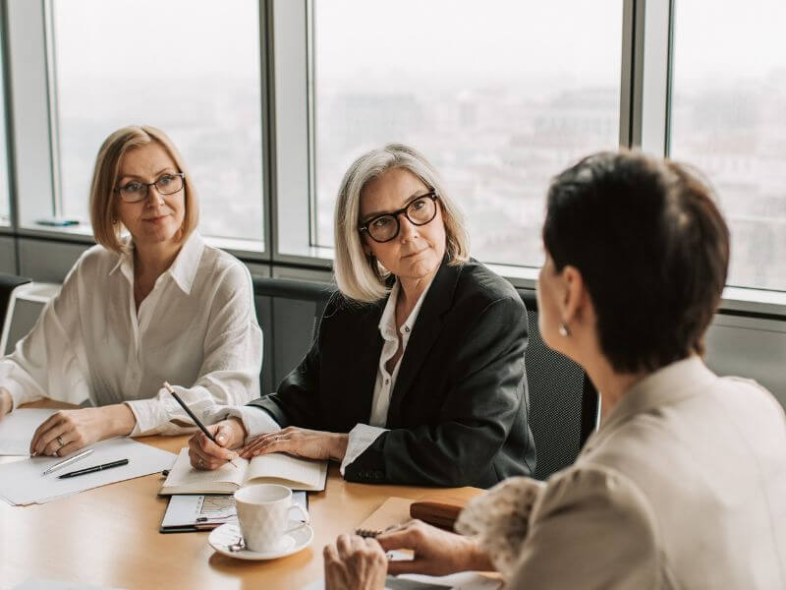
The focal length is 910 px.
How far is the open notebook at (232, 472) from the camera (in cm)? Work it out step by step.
Opposite edges: (168, 472), (326, 468)
Actual span across the view ≈ 29.6 cm
Span in the image = √((326 - 168)² + (472 - 468)²) = 158 px
Distance from the camera = focal length · actual span / span in the image = 910 · 29.6 / 158 = 170.5 cm
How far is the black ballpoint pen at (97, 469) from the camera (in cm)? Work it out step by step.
Opposite edges: (58, 478), (129, 461)
Actual span across the view ≈ 14.2 cm
Span in the image = √((129 - 58)² + (478 - 461)²) = 73 px
Distance from the camera = focal length · actual span / span in the image = 910 · 14.2 / 73 = 177.0 cm
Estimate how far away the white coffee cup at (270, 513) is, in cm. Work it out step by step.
Opposite edges: (236, 518), (308, 518)
Actual span across the view ≈ 10.9 cm
Span in the image = 308 - 236 = 72 px
Distance from the camera = focal length · actual span / span in the image = 910 · 10.9 / 72 = 137.8 cm
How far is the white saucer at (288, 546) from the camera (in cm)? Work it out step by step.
Opposite edges: (207, 540), (312, 541)
Actual span across the view ≈ 16.5 cm
Span in the image = √((312 - 207)² + (541 - 540)²) = 105 px
Distance from the camera = focal length · actual span / span in the image = 910 · 16.5 / 105 = 143.0 cm
